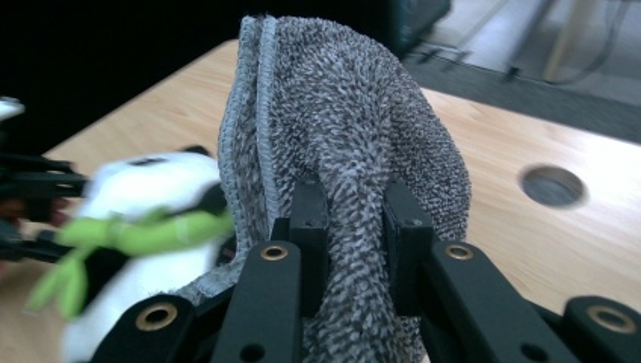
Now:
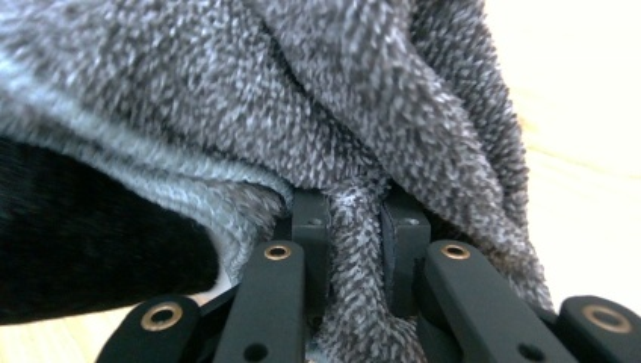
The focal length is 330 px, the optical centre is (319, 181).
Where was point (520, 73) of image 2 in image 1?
hidden
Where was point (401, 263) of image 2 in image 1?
moved
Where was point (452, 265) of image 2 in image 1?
on the gripper
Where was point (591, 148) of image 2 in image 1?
hidden
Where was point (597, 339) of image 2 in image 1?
on the gripper
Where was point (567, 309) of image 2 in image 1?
on the gripper
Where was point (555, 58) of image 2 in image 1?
hidden
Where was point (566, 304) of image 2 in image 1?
on the gripper
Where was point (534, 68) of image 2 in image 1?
hidden
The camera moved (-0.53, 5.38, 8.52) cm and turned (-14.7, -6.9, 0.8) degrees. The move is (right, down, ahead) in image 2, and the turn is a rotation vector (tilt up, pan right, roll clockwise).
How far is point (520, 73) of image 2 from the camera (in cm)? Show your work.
Same point in image 1: hidden, so can't triangulate
Depth by eye ≈ 17.5 cm
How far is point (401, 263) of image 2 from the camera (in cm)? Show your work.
Same point in image 1: it moved, so can't triangulate
Depth by eye ≈ 7.6 cm
